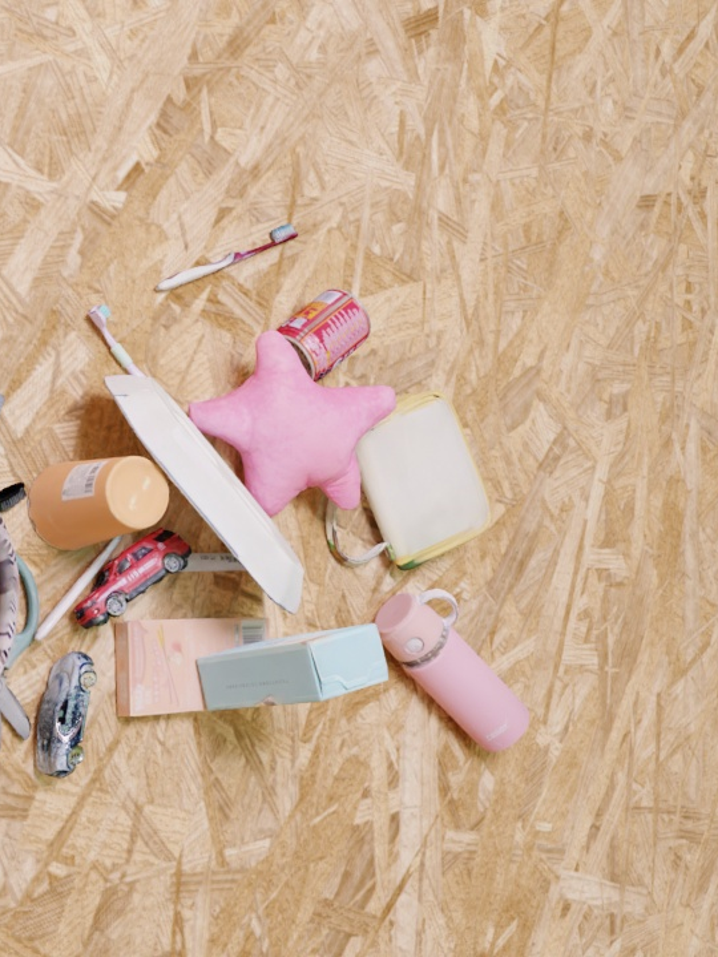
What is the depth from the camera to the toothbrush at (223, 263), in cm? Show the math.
Edge pixels: (157, 292), (295, 228)
Physical size across the line of sight ≈ 14.9 cm
Size in the image = √((295 - 157)² + (292 - 228)²) = 152 px
Focal length ≈ 1220 px
Distance from the camera = focal length · physical size / size in the image = 1220 · 14.9 / 152 = 119.6 cm
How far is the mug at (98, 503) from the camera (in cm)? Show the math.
Edge pixels: (29, 514), (169, 486)
Physical size across the line of sight ≈ 11.9 cm
Size in the image = √((169 - 29)² + (514 - 486)²) = 143 px
Distance from the camera = focal length · physical size / size in the image = 1220 · 11.9 / 143 = 101.5 cm
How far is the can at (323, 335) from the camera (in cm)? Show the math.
Edge pixels: (297, 352), (361, 304)
Physical size across the line of sight ≈ 7.9 cm
Size in the image = √((361 - 297)² + (352 - 304)²) = 80 px
Distance from the camera = focal length · physical size / size in the image = 1220 · 7.9 / 80 = 120.5 cm
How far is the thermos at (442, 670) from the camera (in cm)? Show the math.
Edge pixels: (400, 592), (501, 750)
Physical size across the line of sight ≈ 19.4 cm
Size in the image = √((501 - 400)² + (750 - 592)²) = 188 px
Distance from the camera = focal length · physical size / size in the image = 1220 · 19.4 / 188 = 125.9 cm
